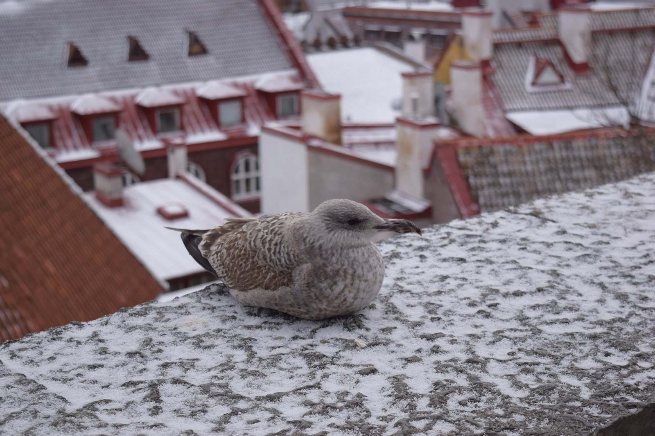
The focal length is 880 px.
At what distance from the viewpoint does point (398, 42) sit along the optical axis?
44.6 m

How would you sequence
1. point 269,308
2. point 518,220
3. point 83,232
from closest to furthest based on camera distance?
point 269,308
point 518,220
point 83,232

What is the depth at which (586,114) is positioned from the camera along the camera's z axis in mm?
23312

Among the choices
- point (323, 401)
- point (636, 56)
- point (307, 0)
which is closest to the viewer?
point (323, 401)

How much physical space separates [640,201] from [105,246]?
358 inches

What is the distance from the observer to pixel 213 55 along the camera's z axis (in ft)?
94.9

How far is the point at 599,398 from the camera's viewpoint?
2.46 m

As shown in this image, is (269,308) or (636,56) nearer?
(269,308)

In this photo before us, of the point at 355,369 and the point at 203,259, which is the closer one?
the point at 355,369

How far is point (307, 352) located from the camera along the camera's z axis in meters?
2.84

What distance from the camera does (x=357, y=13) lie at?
4681 cm

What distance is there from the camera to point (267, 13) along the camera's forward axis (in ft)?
99.3

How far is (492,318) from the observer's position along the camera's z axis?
10.0 feet

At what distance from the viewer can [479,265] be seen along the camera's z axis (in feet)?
11.5

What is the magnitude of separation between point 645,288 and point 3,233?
8.27 meters

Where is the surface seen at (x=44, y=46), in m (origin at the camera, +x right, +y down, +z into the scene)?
(-8.66, -5.23, 26.73)

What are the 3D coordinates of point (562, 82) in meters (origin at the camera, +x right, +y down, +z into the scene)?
(6.48, -3.75, 24.09)

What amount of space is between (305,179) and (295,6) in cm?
3158

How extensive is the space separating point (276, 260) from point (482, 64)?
21.8 meters

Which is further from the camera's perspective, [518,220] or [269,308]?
[518,220]

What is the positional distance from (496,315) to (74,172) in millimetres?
23363

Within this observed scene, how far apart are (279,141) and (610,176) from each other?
7.76 meters

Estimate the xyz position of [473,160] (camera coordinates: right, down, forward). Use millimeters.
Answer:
(2250, -893, 13492)
